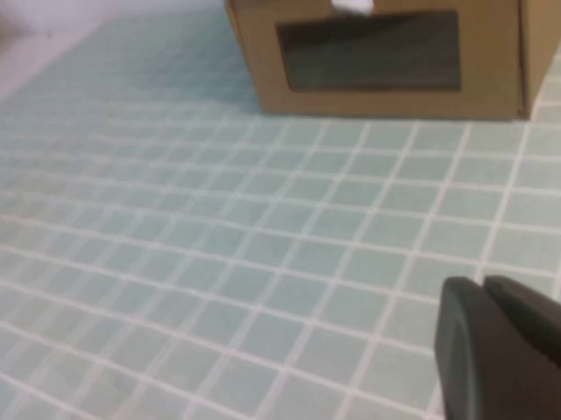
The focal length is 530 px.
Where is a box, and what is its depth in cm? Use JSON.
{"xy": [457, 59], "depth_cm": 42.9}
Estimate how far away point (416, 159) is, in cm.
45.4
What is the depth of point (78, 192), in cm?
58.9
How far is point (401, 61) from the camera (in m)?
0.457
